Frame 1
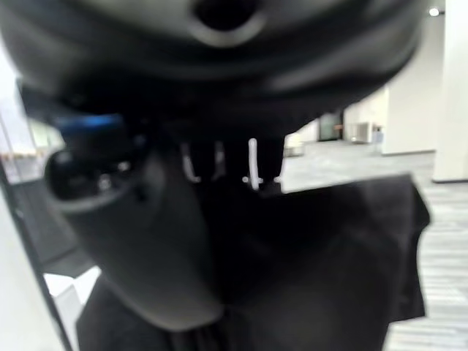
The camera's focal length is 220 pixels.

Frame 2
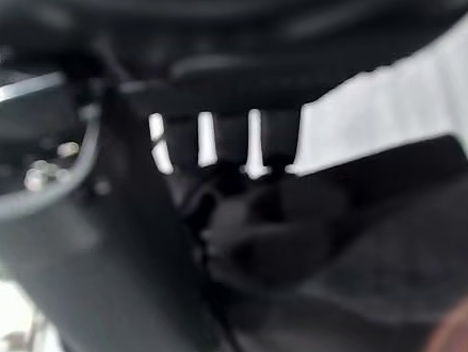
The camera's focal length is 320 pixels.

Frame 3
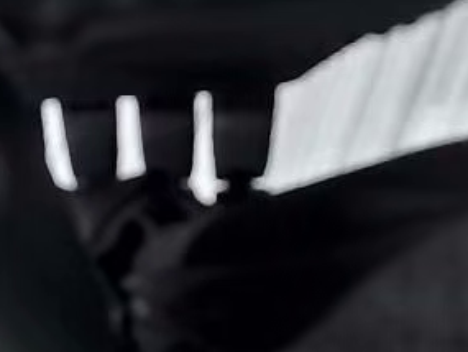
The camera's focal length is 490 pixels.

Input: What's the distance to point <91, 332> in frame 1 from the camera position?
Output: around 98 mm
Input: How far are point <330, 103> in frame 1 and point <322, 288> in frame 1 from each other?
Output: around 63 mm
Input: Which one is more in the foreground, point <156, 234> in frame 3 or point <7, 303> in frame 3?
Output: point <7, 303> in frame 3
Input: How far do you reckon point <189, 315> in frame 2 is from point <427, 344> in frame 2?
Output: around 63 mm
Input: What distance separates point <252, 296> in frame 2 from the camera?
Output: around 79 mm
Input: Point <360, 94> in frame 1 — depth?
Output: around 61 mm
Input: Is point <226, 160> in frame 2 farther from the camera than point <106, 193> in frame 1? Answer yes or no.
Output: yes
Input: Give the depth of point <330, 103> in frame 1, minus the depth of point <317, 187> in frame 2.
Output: -25 mm
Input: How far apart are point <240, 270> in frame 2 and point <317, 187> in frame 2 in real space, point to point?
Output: around 31 mm
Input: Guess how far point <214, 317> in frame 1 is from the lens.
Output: around 83 mm
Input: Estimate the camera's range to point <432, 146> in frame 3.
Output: around 94 mm
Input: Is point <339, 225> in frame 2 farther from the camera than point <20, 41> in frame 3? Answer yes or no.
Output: yes
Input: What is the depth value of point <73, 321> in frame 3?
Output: around 66 mm
